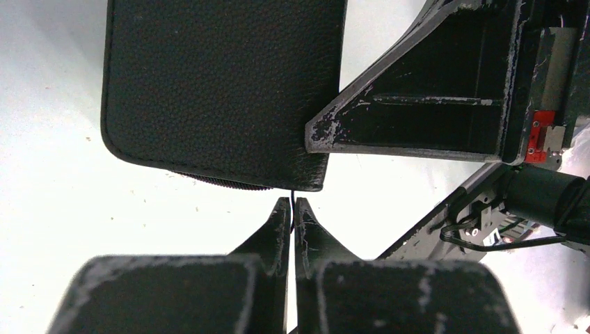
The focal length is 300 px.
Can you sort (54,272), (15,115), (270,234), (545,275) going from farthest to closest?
(545,275), (54,272), (15,115), (270,234)

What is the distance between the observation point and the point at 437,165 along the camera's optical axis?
1.035 ft

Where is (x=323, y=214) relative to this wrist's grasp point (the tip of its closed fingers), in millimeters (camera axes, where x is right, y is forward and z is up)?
(25, 117, -23)

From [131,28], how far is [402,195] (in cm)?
26.8

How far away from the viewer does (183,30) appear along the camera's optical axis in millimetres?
119

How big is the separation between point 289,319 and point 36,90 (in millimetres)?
187

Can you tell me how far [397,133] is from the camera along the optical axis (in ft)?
0.44

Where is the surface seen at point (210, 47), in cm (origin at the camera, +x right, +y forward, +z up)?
(-3.5, 12.2, 4.9)

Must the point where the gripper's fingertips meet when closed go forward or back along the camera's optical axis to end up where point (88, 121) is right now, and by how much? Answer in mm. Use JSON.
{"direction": "forward", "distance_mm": 25}

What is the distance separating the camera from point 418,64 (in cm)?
12.7

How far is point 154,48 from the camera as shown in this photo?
0.12 m

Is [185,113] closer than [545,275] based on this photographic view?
Yes

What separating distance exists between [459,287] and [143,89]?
0.13 m

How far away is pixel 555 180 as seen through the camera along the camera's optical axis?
322mm

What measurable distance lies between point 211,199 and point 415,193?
0.680ft

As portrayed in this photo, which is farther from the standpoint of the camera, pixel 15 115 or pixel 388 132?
pixel 15 115

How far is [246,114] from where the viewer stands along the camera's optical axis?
12.9 centimetres

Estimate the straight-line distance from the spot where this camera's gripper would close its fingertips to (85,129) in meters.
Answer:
0.13

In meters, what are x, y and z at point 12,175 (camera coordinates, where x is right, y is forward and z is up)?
(-0.159, 0.166, -0.004)

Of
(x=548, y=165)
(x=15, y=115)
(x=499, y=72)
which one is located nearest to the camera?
(x=499, y=72)

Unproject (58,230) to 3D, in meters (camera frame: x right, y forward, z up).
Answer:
(-0.146, 0.181, -0.039)

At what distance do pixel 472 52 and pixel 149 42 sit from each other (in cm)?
13.2

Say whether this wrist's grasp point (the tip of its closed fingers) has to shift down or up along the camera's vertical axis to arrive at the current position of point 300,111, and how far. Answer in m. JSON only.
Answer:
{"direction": "up", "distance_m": 0.044}

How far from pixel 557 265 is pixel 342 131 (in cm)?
59.8

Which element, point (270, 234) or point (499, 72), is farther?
point (499, 72)

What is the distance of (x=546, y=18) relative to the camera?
4.55 inches

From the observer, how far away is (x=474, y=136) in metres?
0.13
